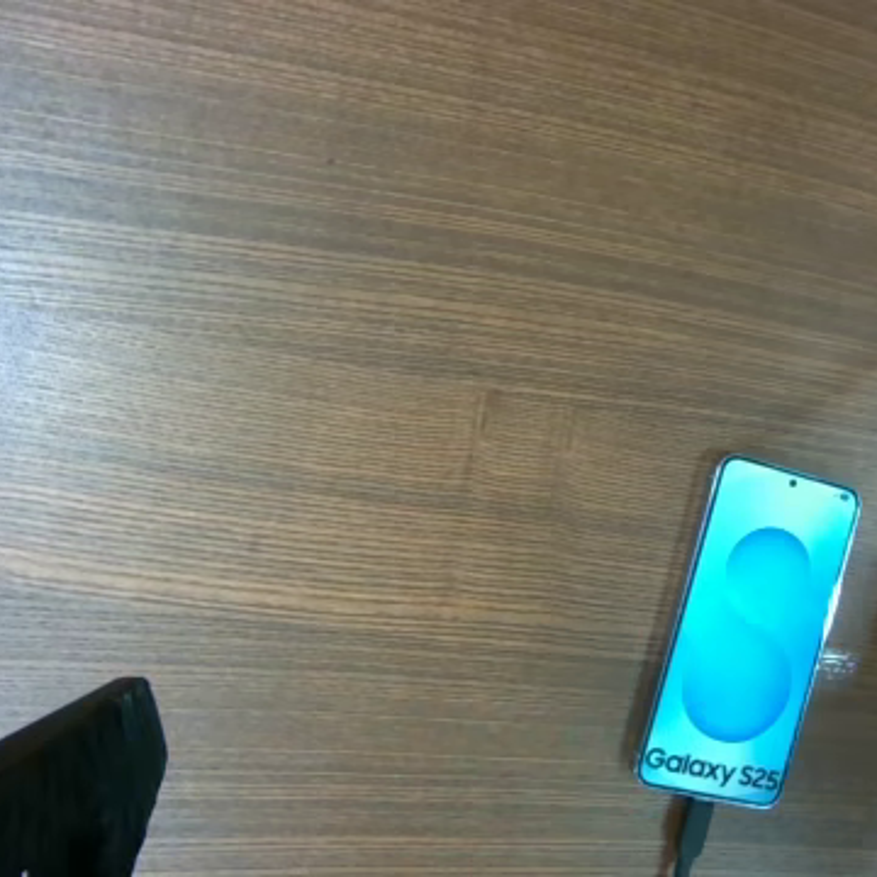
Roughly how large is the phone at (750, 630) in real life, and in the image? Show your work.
True size ≈ 14.6 cm
Edge pixels: (705, 798), (794, 472)
Size in the image = √((794 − 705)² + (798 − 472)²) = 338 px
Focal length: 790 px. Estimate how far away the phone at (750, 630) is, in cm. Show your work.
Depth = focal length × true size ÷ size in the image = 790 × 14.6 ÷ 338 = 34.1 cm
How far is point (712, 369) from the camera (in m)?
0.342
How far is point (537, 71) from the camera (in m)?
0.319
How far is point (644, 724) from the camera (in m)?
0.341
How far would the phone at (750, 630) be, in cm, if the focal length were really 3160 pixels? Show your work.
Depth = focal length × true size ÷ size in the image = 3160 × 14.6 ÷ 338 = 136.5 cm
